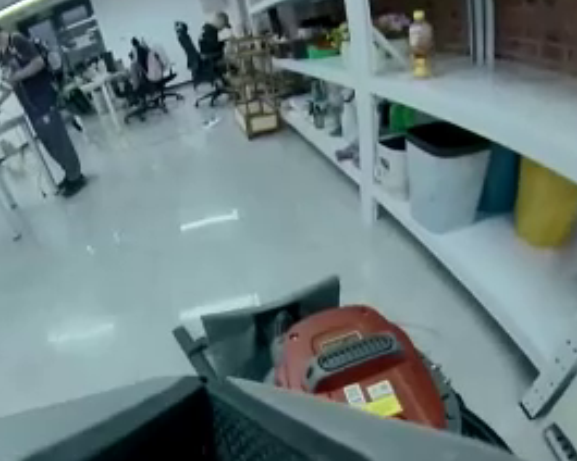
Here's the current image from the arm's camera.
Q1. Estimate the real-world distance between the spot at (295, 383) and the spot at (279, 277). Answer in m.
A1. 0.810 m

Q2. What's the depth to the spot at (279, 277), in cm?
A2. Roughly 124.0 cm from the viewpoint.

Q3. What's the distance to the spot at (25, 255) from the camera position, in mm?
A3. The spot at (25, 255) sits about 1565 mm away.

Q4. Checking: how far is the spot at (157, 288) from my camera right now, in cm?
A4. 124.9 cm or so.

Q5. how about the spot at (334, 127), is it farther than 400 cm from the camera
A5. no

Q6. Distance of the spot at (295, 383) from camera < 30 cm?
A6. no

